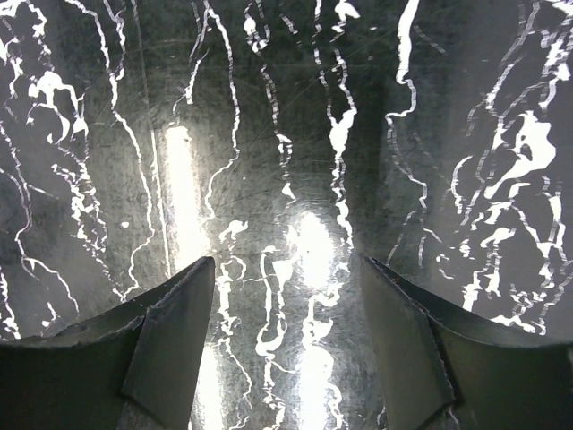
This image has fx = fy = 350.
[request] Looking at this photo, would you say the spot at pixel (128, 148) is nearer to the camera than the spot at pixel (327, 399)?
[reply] yes
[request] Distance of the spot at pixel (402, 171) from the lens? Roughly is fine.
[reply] approximately 23 cm
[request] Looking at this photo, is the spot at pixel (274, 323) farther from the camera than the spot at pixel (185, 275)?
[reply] yes
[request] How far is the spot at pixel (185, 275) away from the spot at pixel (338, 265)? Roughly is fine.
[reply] approximately 16 cm
